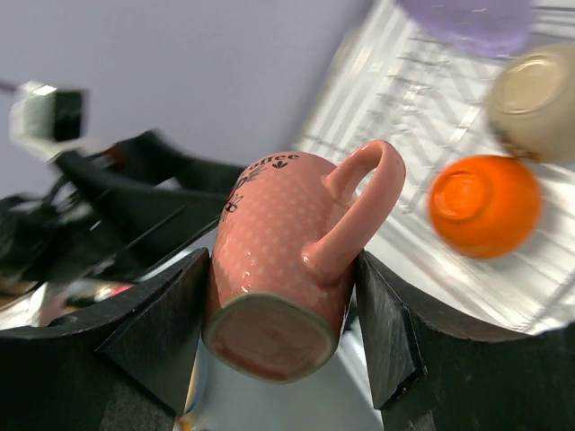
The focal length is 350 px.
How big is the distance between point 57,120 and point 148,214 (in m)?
0.102

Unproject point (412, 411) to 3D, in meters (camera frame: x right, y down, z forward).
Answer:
(0.025, 0.042, 0.075)

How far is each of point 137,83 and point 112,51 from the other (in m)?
0.058

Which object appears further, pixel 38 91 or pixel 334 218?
pixel 38 91

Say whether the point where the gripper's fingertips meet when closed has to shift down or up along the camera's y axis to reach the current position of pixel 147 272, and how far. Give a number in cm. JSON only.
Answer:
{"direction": "down", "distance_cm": 2.4}

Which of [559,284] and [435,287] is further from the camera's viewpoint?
[435,287]

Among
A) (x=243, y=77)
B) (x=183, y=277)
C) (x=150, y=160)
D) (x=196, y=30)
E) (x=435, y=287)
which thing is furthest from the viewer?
(x=243, y=77)

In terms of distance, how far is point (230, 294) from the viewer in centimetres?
11.4

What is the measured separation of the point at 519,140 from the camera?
337mm

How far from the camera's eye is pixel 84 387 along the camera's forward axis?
0.061 meters

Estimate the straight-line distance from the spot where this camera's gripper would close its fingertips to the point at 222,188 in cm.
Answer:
20.7

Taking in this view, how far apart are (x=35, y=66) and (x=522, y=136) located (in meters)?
0.656

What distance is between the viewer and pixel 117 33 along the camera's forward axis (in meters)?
0.548

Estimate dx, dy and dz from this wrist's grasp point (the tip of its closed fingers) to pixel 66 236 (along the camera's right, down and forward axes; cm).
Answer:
(-17.2, -0.1, 12.2)

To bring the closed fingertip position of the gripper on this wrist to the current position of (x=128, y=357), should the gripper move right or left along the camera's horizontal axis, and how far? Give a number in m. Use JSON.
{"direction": "left", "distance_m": 0.031}

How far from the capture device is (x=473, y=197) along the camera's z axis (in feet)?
1.139

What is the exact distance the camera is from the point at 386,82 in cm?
58.6

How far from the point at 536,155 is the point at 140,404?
1.290ft

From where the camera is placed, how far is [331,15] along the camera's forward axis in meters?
0.669

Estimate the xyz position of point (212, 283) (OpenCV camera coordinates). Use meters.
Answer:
(-0.029, 0.025, 0.126)

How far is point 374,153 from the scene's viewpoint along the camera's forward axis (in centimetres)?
13.4

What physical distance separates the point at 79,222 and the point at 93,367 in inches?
9.06

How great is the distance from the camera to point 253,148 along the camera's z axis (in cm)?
75.0

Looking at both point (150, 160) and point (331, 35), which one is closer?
point (150, 160)

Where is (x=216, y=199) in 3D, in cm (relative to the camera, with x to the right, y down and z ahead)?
(-5.5, -1.0, 24.8)

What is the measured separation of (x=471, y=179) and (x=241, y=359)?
314mm

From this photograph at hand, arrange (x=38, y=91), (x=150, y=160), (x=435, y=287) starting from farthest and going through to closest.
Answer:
(x=435, y=287) → (x=150, y=160) → (x=38, y=91)
